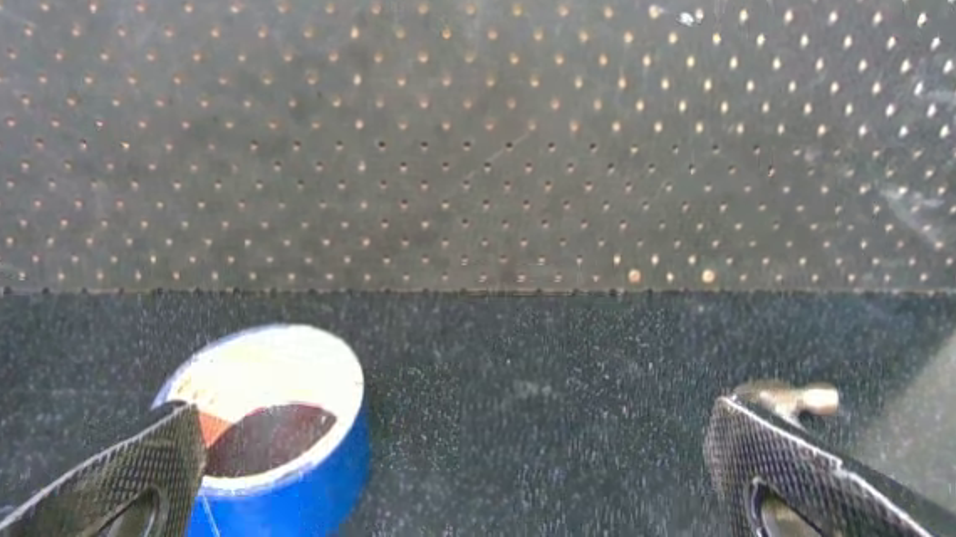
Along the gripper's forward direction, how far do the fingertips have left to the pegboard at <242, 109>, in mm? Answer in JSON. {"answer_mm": 243}
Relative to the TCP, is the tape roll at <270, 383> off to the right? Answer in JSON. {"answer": false}
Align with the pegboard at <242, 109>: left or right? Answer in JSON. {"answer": "left"}
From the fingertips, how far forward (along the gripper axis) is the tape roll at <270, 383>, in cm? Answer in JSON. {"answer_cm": 13.1}
